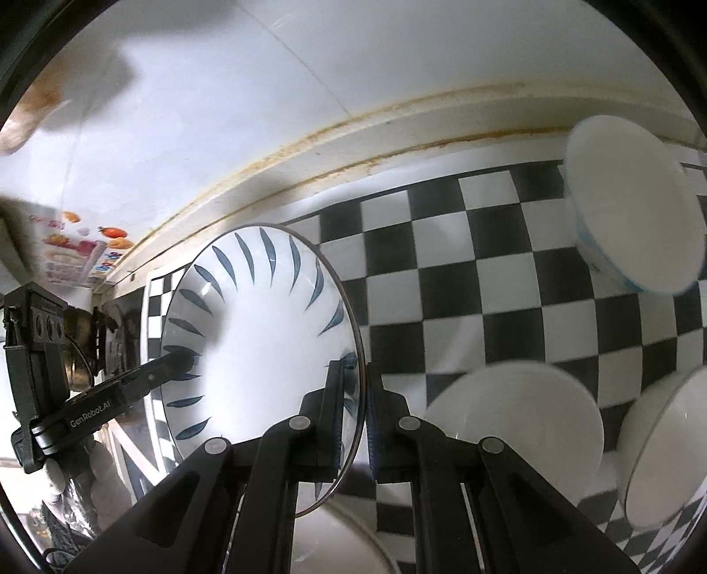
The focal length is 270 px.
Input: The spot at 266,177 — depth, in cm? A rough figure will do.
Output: I'd estimate 25 centimetres.
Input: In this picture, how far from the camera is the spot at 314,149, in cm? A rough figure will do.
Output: Estimated at 22 centimetres.
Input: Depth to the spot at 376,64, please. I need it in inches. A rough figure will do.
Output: It's 5 inches away.
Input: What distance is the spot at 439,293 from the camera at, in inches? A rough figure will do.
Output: Somewhere near 8 inches.
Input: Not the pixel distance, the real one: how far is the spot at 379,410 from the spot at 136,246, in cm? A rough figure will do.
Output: The distance is about 57 centimetres.
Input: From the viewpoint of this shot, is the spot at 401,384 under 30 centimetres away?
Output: Yep.
